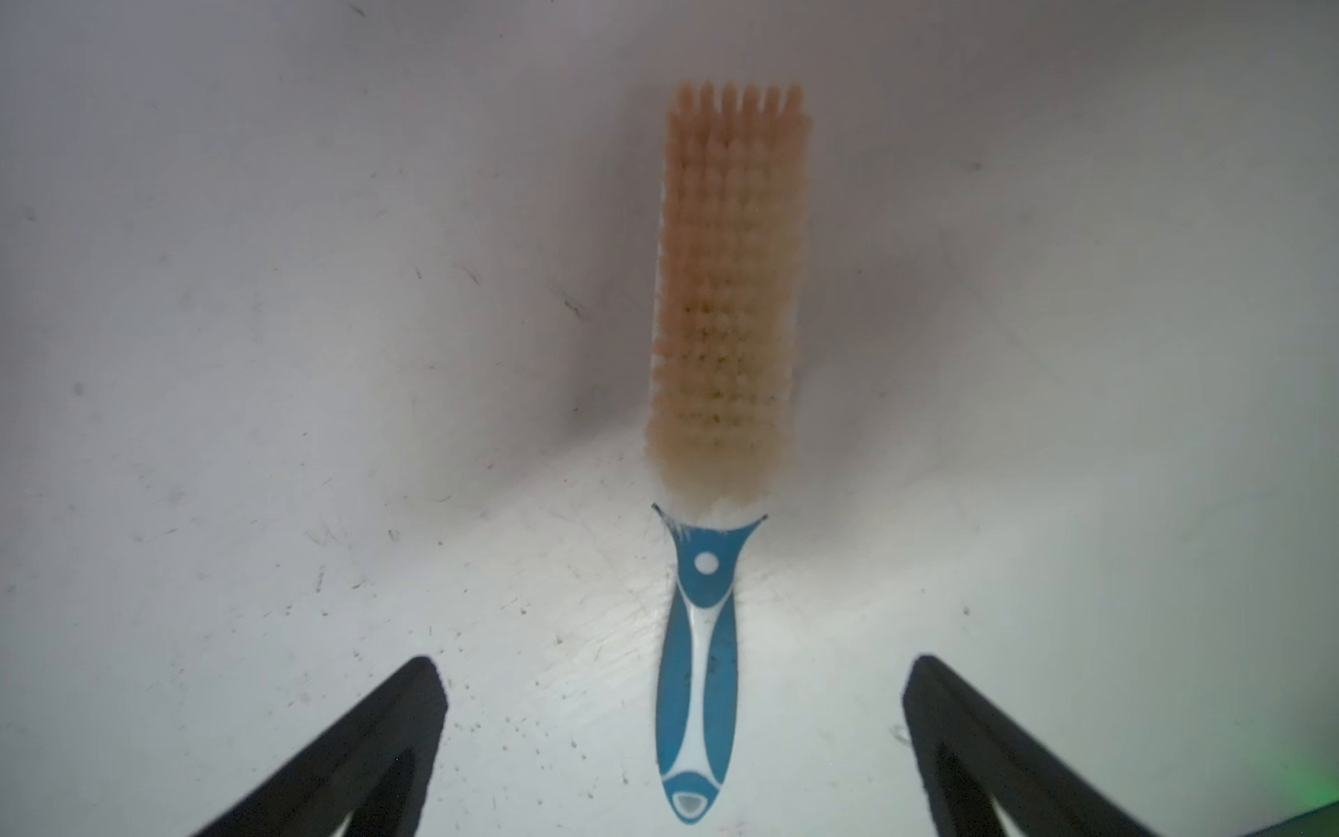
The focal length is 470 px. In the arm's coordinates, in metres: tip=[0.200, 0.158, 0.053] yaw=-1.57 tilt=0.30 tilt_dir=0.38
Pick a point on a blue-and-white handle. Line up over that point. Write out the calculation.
Blue-and-white handle: at (699, 658)
Going straight down, the gripper lands at: (689, 585)
Error right in the image ≈ 0.003 m
Error up in the image ≈ -0.022 m
Image right, in the arm's axes = (cos(yaw), sin(yaw)) = (cos(-1.57), sin(-1.57)) = (0.001, -1.000)
Image up, in the arm's axes = (-sin(yaw), cos(yaw)) = (1.000, 0.001)
Move = error right × image right + error up × image up = 0.003 × (0.001, -1.000) + (-0.022) × (1.000, 0.001) = (-0.022, -0.003) m
Goal = tip + move = (0.200, 0.158) + (-0.022, -0.003) = (0.178, 0.155) m
Length of the move = √((-0.022)² + (-0.003)²) = 0.022 m
Lined up already (within 0.02 m)? 0.022 ≥ 0.02, so no
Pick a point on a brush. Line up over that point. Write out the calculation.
Brush: at (736, 141)
Going straight down, the gripper lands at: (689, 585)
Error right in the image ≈ 0.010 m
Error up in the image ≈ 0.099 m
Image right, in the arm's axes = (cos(yaw), sin(yaw)) = (cos(-1.57), sin(-1.57)) = (0.001, -1.000)
Image up, in the arm's axes = (-sin(yaw), cos(yaw)) = (1.000, 0.001)
Move = error right × image right + error up × image up = 0.010 × (0.001, -1.000) + 0.099 × (1.000, 0.001) = (0.099, -0.010) m
Goal = tip + move = (0.200, 0.158) + (0.099, -0.010) = (0.299, 0.148) m
Length of the move = √(0.099² + (-0.010)²) = 0.100 m
Lined up already (within 0.02 m)? 0.100 ≥ 0.02, so no
